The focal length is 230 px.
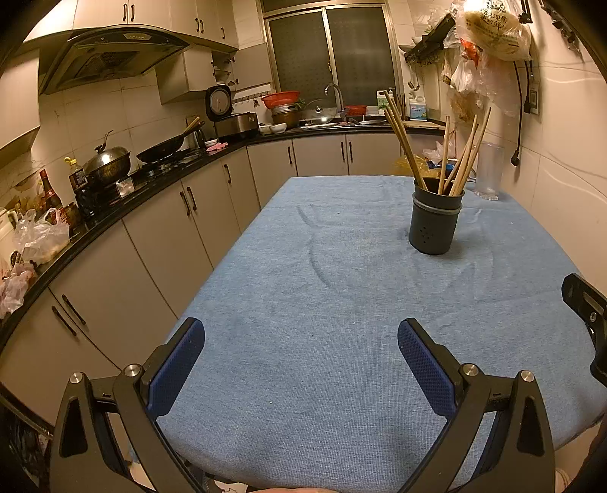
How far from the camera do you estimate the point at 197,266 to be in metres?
1.13

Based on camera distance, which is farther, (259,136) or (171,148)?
(259,136)

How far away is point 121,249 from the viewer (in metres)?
0.68

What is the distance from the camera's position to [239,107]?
1.83m

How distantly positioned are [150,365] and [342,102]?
2.19 meters

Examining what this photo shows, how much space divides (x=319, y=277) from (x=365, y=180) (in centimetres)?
41.3

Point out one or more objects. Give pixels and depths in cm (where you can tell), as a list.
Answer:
- blue tablecloth (323, 303): 27.6 cm
- dark utensil holder (435, 222): 29.2 cm
- clear glass mug (489, 171)

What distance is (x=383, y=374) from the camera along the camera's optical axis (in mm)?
188

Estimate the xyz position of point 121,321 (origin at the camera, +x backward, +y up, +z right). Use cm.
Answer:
(-65.8, -25.6, -67.9)

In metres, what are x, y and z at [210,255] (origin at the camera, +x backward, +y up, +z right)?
(-1.245, -0.011, -0.510)

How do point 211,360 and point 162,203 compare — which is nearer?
point 211,360

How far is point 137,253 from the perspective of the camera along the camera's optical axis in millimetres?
754

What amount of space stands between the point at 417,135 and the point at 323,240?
52.13 inches

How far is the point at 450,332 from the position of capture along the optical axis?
0.21 meters

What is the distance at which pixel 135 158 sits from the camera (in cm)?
112.9

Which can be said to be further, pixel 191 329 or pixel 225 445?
pixel 225 445

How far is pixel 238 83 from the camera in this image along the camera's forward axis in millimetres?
1686

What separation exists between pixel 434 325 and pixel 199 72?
191.6 cm
